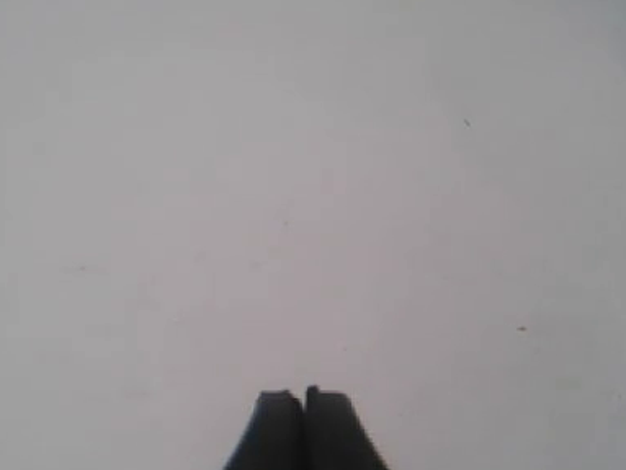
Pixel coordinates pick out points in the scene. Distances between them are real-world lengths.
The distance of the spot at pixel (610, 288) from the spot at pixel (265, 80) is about 20.8 cm.
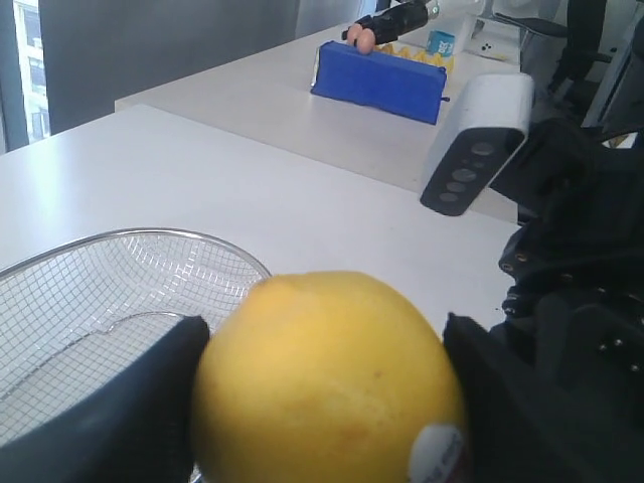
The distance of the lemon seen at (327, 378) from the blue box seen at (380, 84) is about 100.2 cm.
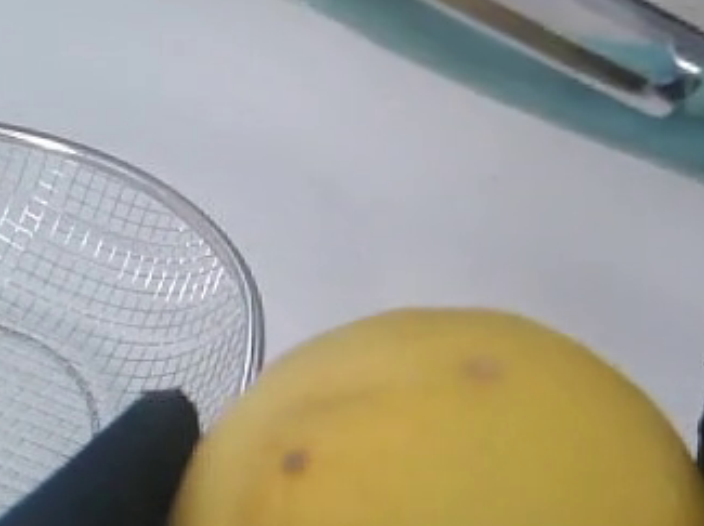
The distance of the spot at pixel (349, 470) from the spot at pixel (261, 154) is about 47.3 cm.
